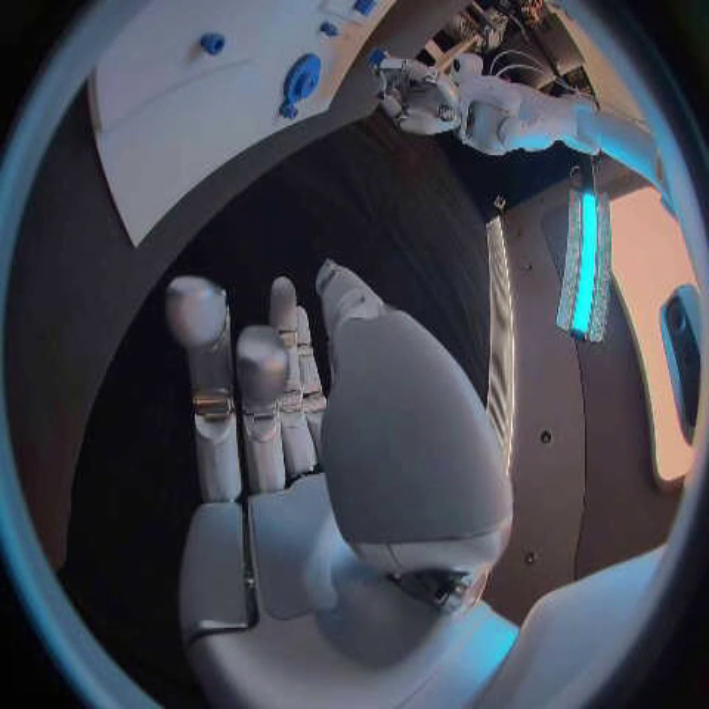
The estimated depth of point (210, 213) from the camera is 21.9 centimeters.
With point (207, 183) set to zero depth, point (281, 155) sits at 11.9 centimeters.
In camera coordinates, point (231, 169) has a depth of 19.4 centimeters.
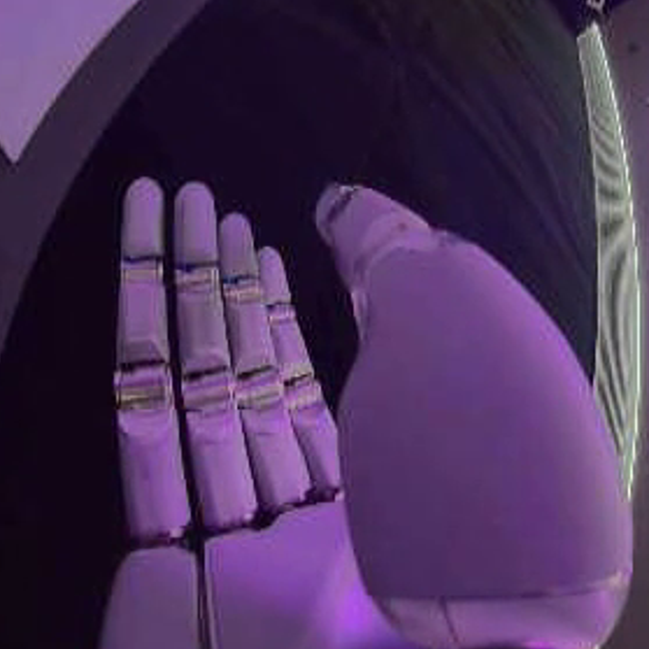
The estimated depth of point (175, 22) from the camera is 23.7 centimeters.
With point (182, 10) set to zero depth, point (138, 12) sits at -5.7 centimeters.
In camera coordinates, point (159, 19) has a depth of 21.0 centimeters.
